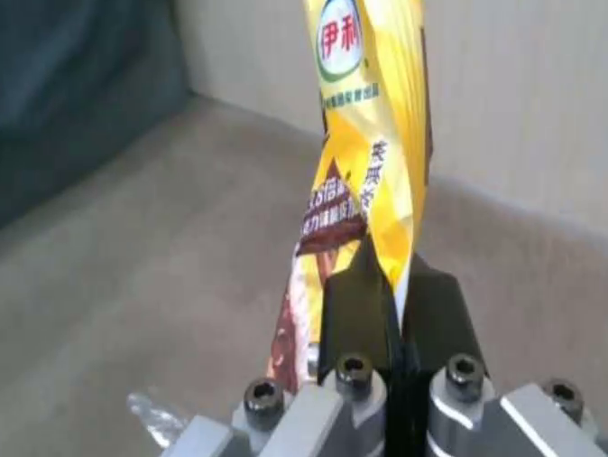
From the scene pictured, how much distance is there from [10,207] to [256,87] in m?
0.426

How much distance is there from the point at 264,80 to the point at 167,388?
19.02 inches

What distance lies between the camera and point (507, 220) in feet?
1.978

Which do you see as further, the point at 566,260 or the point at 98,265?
the point at 98,265

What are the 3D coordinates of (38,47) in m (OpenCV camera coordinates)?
(-0.373, -0.191, 0.673)

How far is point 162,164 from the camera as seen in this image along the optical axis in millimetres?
820

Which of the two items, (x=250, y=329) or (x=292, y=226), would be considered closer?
(x=250, y=329)

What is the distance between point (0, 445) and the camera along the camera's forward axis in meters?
0.488

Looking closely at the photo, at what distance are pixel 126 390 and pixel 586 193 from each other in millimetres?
594

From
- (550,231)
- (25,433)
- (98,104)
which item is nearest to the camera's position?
(25,433)

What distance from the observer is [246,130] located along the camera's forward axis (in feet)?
2.822

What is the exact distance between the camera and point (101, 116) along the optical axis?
0.783 m

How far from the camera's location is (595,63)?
1.565 feet

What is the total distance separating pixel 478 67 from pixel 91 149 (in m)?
0.637

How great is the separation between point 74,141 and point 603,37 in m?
0.761

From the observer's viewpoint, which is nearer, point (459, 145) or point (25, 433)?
point (25, 433)

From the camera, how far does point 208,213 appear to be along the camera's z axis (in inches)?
27.98

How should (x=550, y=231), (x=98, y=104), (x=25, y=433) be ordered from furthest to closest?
(x=98, y=104) > (x=550, y=231) > (x=25, y=433)

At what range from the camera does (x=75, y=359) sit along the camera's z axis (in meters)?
0.553

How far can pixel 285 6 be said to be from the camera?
732 millimetres

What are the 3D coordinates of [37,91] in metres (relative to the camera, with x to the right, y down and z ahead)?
(-0.379, -0.145, 0.679)

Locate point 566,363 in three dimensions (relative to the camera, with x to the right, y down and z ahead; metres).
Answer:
(0.285, 0.109, 0.447)

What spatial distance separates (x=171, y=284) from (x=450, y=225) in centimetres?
39.2
